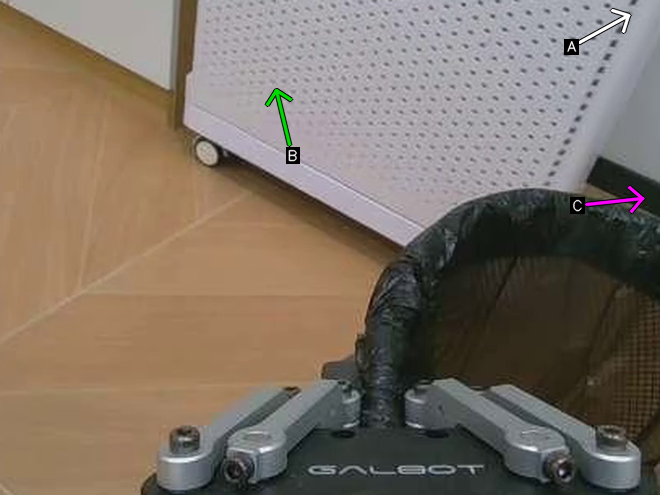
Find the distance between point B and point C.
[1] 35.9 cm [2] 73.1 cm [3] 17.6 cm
2
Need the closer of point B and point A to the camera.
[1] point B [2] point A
2
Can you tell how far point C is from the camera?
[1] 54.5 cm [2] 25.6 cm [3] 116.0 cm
3
